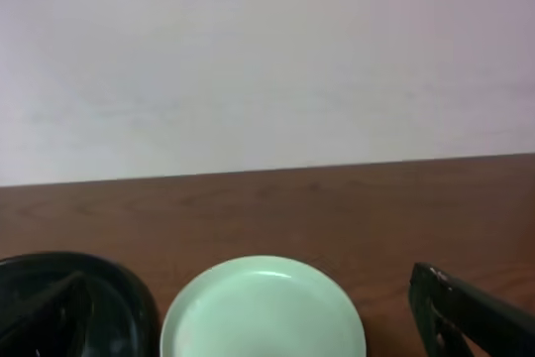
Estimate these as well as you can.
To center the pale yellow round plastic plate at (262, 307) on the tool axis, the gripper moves 0.02 metres to the right and 0.20 metres down.
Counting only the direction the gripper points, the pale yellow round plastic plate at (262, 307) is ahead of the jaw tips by 0.18 metres.
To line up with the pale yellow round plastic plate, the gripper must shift right.
